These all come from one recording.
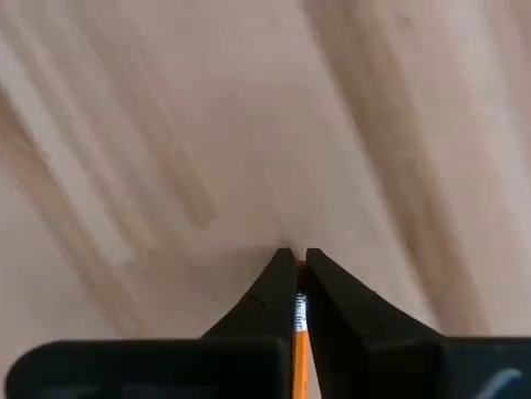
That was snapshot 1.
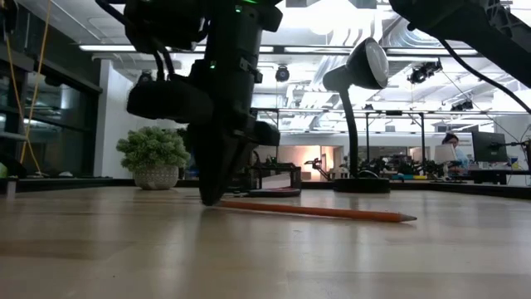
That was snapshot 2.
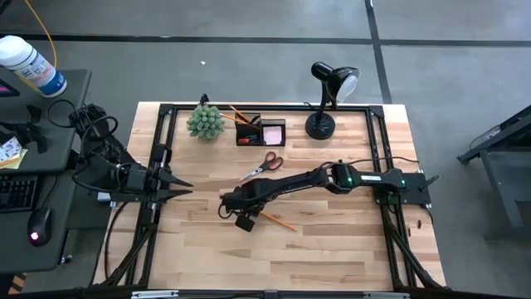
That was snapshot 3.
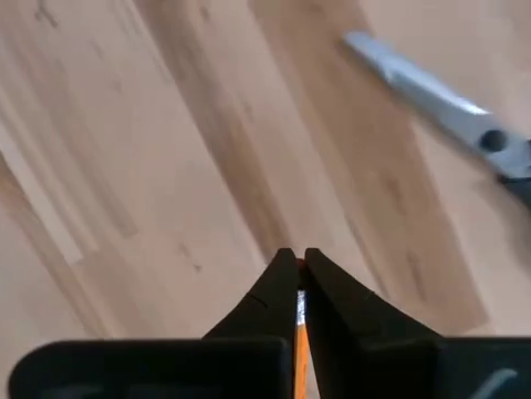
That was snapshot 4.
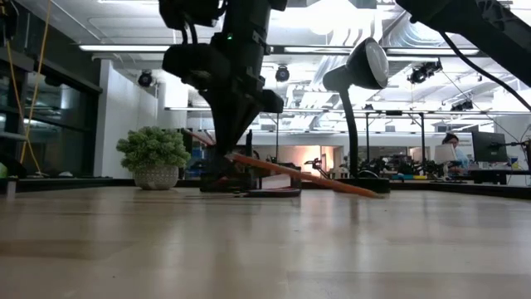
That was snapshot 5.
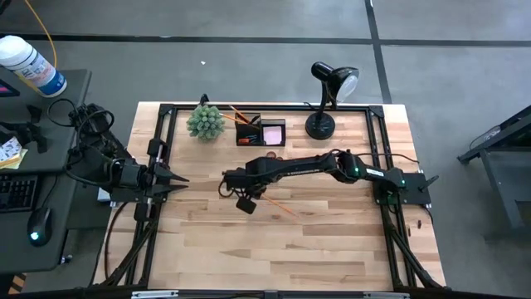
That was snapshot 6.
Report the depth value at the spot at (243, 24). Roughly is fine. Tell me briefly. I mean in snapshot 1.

10 centimeters, roughly.

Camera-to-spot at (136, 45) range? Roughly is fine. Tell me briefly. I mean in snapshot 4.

Close to 15 centimeters.

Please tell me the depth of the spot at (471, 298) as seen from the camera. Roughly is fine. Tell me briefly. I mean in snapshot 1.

It's about 11 centimeters away.

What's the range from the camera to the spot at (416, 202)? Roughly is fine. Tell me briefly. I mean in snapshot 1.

10 centimeters from the camera.

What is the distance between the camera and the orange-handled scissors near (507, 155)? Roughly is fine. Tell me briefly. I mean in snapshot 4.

15 centimeters or so.

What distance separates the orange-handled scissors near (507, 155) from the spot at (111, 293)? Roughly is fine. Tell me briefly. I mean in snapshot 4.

Roughly 19 centimeters in a straight line.

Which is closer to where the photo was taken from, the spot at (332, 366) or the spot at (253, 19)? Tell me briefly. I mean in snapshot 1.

That's the spot at (332, 366).

